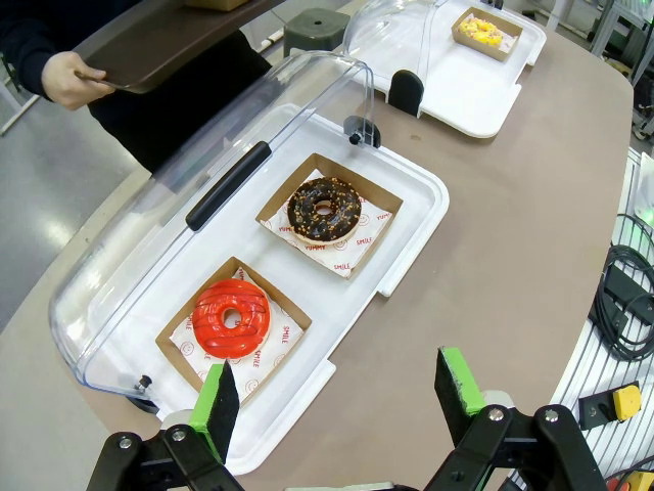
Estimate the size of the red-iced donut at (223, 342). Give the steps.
Physical size: about 9.0 cm
Edges: (230, 279), (230, 358)
Size in the image = 358 - 279 = 79 px
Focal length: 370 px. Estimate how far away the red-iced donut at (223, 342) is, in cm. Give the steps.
Distance = focal length * physical size / size in the image = 370 * 9.0 / 79 = 42.2 cm
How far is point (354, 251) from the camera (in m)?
0.463
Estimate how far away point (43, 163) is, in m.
1.755
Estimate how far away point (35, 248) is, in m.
1.517
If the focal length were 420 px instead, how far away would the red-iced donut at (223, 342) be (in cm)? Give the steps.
Distance = focal length * physical size / size in the image = 420 * 9.0 / 79 = 47.8 cm
